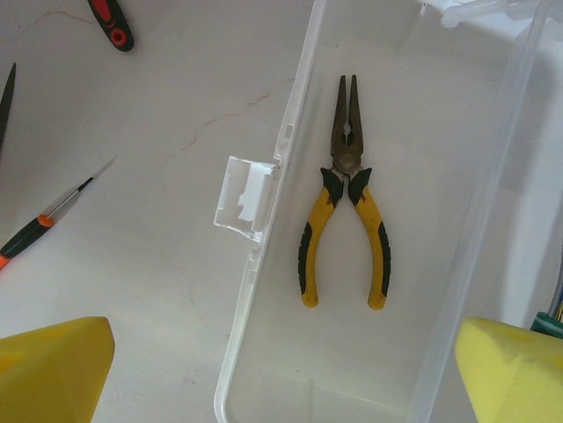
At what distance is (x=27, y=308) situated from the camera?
0.281 m

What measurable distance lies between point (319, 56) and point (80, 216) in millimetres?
220

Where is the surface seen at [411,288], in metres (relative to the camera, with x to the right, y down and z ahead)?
(0.092, 0.054, 0.241)

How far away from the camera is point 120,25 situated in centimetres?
24.8

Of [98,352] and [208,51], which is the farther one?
[208,51]

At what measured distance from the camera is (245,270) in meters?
0.258

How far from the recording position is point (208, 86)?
257 mm

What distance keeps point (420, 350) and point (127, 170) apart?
0.254 m

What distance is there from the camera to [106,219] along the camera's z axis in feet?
0.886

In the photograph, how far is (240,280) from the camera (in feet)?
0.849

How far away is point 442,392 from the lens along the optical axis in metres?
0.242

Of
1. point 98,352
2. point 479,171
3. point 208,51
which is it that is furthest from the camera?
point 208,51

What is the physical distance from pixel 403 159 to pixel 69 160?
255mm

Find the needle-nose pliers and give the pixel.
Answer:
(347,161)

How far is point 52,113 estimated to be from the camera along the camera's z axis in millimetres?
272

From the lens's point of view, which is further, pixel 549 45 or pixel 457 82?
pixel 457 82

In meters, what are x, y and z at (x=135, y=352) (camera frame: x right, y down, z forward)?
(-0.114, 0.111, 0.271)

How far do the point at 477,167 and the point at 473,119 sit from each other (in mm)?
33
